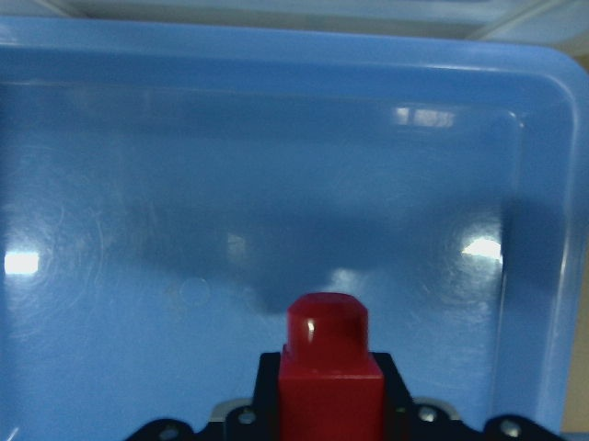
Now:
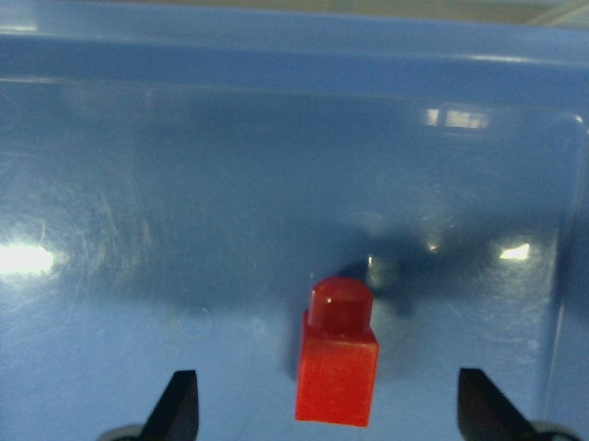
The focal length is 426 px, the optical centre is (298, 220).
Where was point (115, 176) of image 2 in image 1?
[125, 165]
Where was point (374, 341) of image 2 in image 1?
moved
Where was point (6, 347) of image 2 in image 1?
[28, 316]
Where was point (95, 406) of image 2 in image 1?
[106, 368]
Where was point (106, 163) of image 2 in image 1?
[117, 154]
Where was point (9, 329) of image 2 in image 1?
[31, 300]
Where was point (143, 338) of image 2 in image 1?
[149, 306]
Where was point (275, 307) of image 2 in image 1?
[264, 277]
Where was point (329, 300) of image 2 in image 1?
moved
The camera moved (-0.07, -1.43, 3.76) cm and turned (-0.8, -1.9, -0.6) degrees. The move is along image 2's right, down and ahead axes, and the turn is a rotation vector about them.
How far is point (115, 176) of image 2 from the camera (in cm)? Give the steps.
Same point in image 1: (125, 165)
Lens distortion: small
Corrected for the turn = (125, 165) rotated by (0.8, 1.9, 0.6) degrees = (142, 158)
Disparity in x = 142 - 115 = 27 px
Pixels from centre = 142 - 298 = -156 px
Depth = (focal length * move right - pixels from centre * move ahead) / disparity = (426 * (-0.07) - (-156) * 3.76) / 27 = (-29.82 - (-586.56)) / 27 = 556.74 / 27 = 20.6 cm
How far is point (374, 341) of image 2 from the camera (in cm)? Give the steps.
Same point in image 1: it moved, so can't triangulate
Estimated depth ~ 17.4 cm
